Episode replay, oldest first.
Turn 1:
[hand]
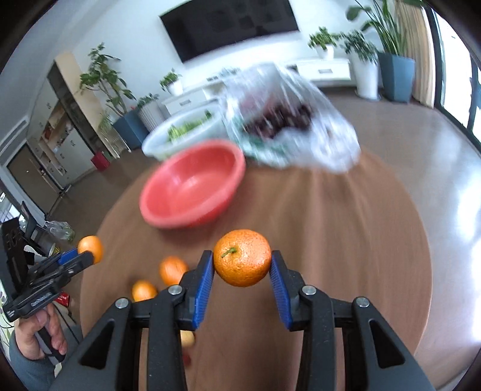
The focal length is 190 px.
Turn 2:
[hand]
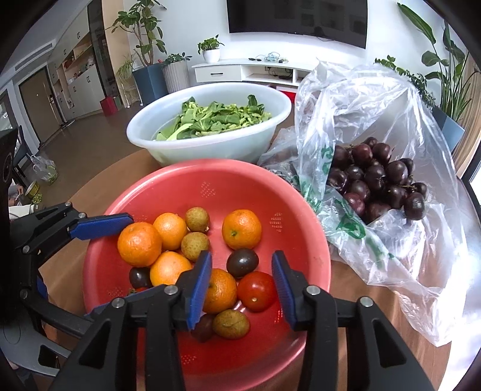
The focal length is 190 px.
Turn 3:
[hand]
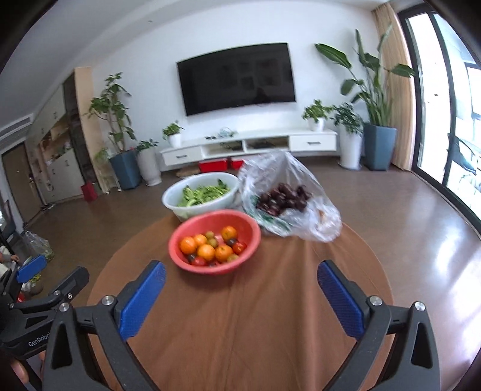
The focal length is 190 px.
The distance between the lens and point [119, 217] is 1.686 m.
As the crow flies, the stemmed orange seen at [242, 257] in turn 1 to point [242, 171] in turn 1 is 0.177 m.
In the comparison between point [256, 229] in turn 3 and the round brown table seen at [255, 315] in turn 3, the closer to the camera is the round brown table seen at [255, 315] in turn 3.
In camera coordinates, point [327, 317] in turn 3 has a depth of 0.238 m.
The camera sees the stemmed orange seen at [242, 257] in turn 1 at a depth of 0.107 m.
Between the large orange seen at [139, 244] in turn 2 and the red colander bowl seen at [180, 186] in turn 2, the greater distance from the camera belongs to the red colander bowl.
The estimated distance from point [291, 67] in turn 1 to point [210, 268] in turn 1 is 2.023 m.
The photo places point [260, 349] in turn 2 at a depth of 0.087 m.
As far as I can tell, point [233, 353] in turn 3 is 0.212 m from the camera.
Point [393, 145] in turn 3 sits 1.499 m from the camera.
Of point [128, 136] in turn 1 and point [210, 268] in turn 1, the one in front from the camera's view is point [210, 268] in turn 1.
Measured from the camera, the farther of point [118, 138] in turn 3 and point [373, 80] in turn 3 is point [118, 138] in turn 3.
